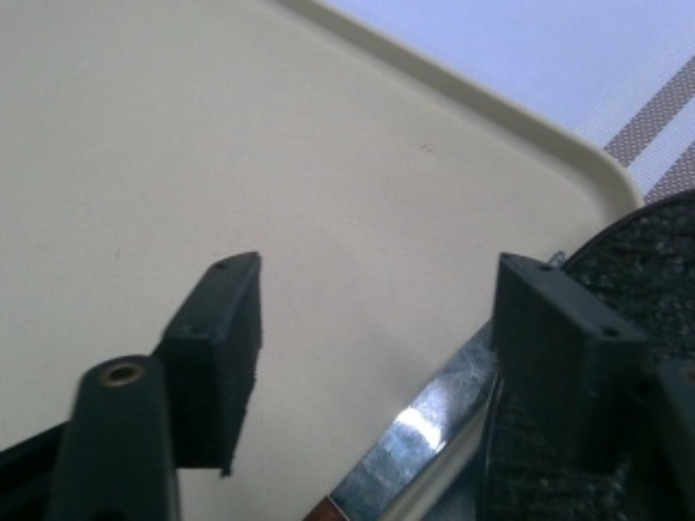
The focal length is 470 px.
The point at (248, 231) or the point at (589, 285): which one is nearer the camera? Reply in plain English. The point at (589, 285).
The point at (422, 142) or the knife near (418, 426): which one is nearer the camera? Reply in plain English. The knife near (418, 426).
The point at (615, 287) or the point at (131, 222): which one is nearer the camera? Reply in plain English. The point at (615, 287).
